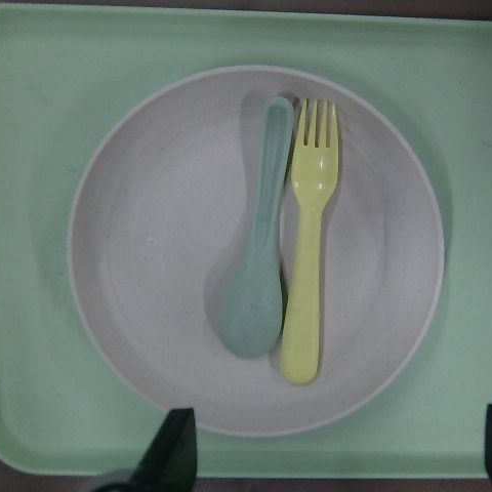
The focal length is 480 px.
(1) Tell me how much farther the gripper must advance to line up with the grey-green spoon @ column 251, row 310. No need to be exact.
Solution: 0.12 meters
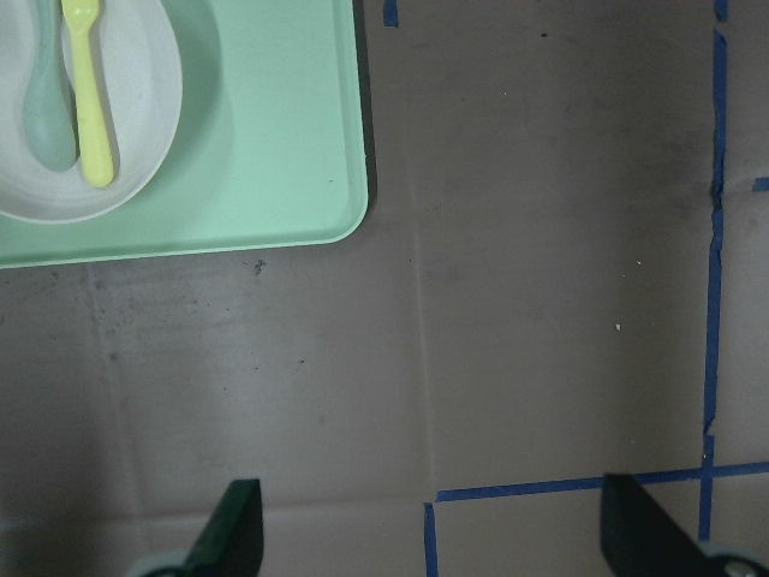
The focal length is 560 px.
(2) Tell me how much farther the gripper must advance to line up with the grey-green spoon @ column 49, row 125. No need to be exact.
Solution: 0.26 meters
